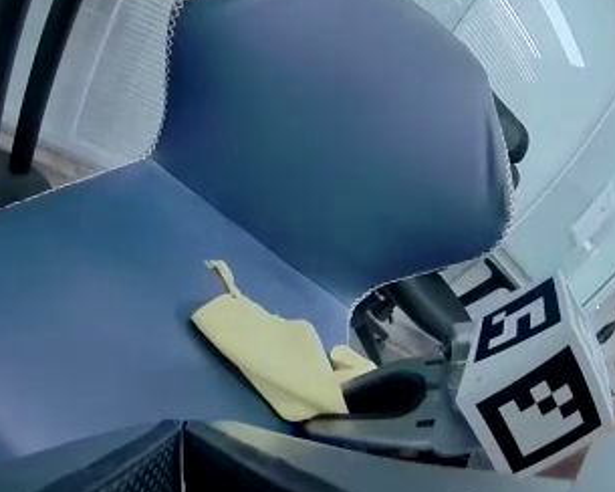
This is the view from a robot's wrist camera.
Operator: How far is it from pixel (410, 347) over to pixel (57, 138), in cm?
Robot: 197.7
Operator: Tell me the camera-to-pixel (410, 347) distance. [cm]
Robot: 172.0
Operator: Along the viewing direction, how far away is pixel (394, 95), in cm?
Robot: 36.8
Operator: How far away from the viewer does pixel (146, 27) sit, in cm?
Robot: 81.8
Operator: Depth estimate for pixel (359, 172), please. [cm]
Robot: 38.5
